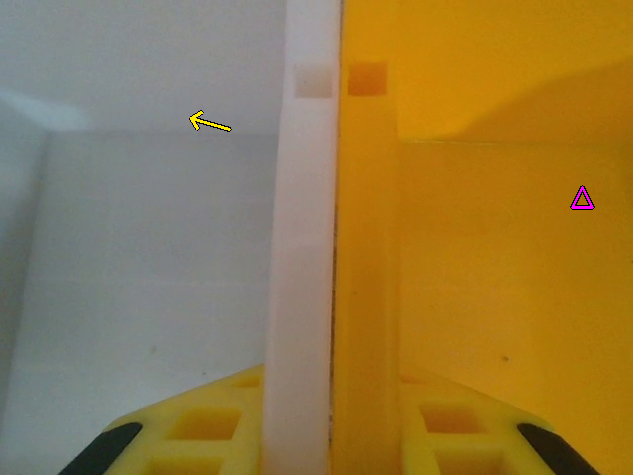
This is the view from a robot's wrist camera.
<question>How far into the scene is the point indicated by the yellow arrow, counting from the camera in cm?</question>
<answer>That's 14.8 centimeters.</answer>
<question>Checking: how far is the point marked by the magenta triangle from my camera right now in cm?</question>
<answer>Roughly 14.1 centimeters.</answer>
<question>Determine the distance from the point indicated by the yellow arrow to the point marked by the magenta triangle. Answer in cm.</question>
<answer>Roughly 14.9 centimeters.</answer>
